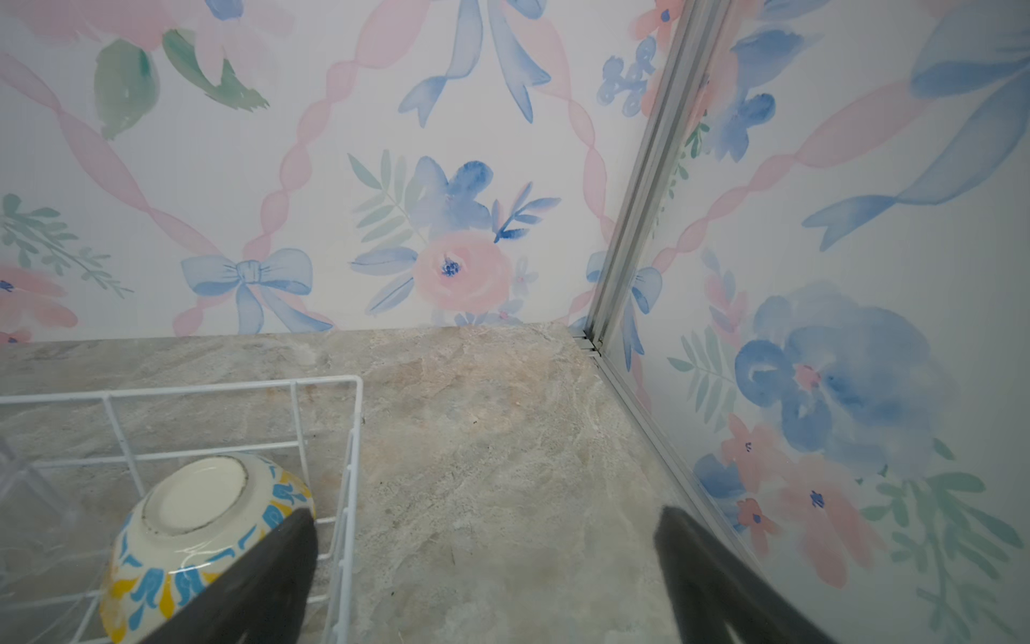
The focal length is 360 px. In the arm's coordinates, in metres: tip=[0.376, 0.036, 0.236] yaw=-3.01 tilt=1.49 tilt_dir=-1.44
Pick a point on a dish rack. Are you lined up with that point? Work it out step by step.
Dish rack: at (345, 551)
Spot straight below the gripper: below the image
Offset right in the image ≈ -0.059 m
Offset up in the image ≈ 0.044 m
Image right, in the arm's axes = (cos(yaw), sin(yaw)) = (cos(-3.01), sin(-3.01)) = (-0.991, -0.131)
Image up, in the arm's axes = (-sin(yaw), cos(yaw)) = (0.131, -0.991)
Move = offset right * image right + offset up * image up = -0.059 * (-0.991, -0.131) + 0.044 * (0.131, -0.991) = (0.064, -0.036) m
Target = tip + move = (0.376, 0.036) + (0.064, -0.036) = (0.440, 0.000) m
Distance to move = sqrt(0.064^2 + (-0.036)^2) = 0.073 m
Lined up (within 0.02 m)? 0.073 >= 0.02, so no
